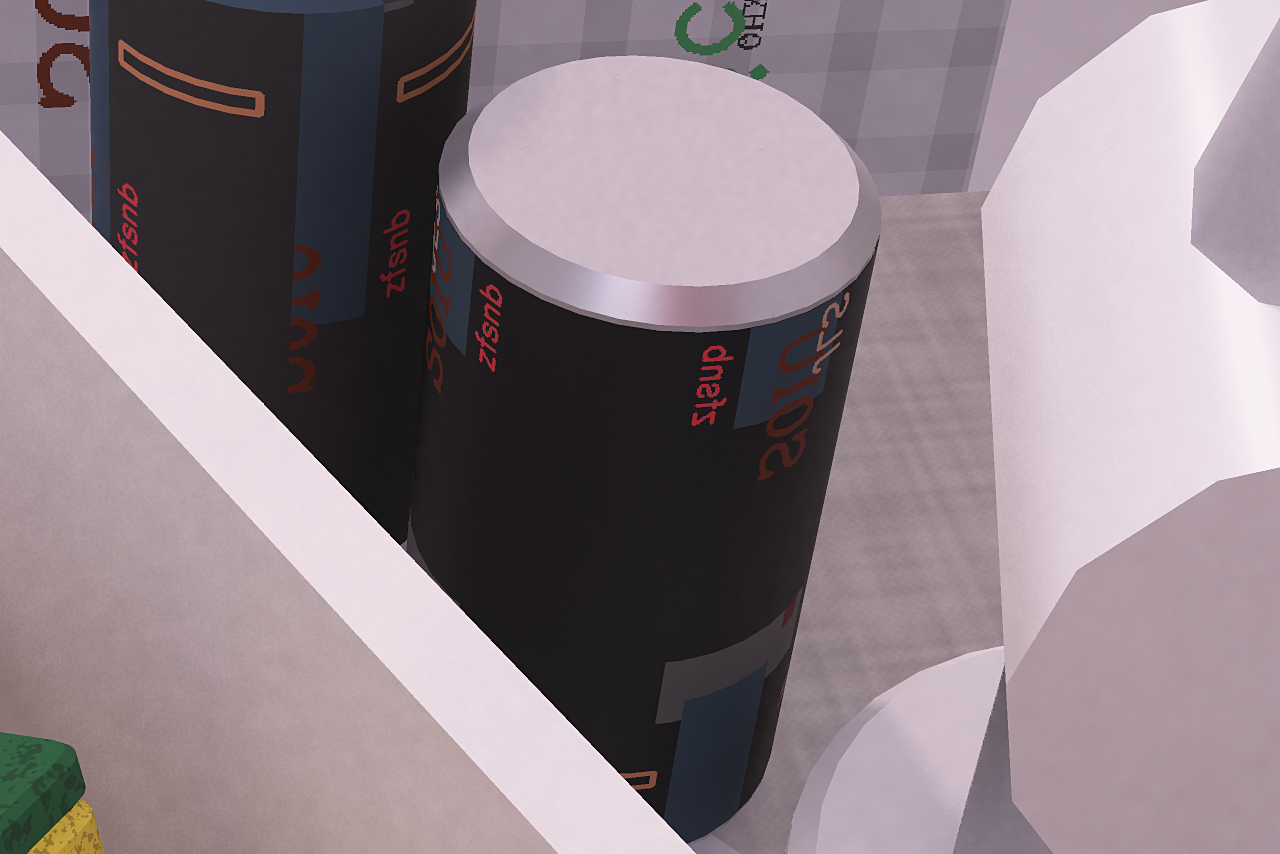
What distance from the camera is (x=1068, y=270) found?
36.7 cm

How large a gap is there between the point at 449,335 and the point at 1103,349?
4.28 inches

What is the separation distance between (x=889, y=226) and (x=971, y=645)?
0.13m

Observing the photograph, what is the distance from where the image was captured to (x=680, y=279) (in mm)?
394

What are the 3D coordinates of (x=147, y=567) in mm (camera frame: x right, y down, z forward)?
(-53, 15, 303)

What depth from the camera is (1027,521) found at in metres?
0.35

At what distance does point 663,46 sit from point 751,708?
268 millimetres

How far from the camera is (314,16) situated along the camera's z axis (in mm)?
427

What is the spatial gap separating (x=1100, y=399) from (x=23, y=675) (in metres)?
0.14

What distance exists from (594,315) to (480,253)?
0.02m

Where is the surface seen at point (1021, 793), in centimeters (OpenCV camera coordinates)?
(4.7, 4.6, 35.0)

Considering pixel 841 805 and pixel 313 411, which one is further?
pixel 313 411

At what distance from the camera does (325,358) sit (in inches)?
18.57

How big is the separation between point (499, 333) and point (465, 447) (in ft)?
0.08

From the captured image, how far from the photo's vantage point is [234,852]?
1.018 ft

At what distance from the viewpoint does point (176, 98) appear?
0.44 m

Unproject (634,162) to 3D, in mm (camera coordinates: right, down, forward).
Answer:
(-1, -39, 415)

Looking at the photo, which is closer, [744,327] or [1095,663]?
[1095,663]

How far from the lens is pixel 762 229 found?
1.330 feet

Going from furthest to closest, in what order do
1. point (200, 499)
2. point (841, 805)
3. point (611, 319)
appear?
point (841, 805), point (611, 319), point (200, 499)

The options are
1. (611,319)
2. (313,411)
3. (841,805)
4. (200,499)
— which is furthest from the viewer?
(313,411)

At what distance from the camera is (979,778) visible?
0.42 m
